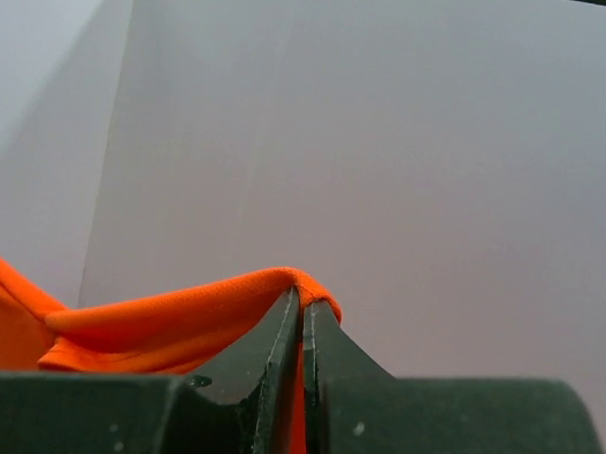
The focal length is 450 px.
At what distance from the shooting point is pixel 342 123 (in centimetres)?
86.2

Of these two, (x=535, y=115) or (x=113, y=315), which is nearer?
(x=113, y=315)

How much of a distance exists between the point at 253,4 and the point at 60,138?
49.2 centimetres

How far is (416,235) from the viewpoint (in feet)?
2.68

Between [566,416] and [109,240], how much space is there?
1179mm

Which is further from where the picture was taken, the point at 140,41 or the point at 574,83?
the point at 140,41

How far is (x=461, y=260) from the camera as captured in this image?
787 millimetres

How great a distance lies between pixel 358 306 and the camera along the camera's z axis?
0.87m

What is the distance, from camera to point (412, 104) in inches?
31.71

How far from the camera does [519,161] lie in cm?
73.7

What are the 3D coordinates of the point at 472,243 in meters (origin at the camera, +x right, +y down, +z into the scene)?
(0.297, 0.029, 0.777)

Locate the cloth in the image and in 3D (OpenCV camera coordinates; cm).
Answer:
[161,317], at (-5.8, 3.7, 18.4)

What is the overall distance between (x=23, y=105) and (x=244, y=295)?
0.93m

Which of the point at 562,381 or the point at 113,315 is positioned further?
the point at 562,381

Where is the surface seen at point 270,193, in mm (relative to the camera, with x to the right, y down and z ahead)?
(-65, -67, 933)

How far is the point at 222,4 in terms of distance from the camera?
945mm

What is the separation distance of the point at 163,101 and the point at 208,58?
0.469 ft

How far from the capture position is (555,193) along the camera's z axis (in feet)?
2.35
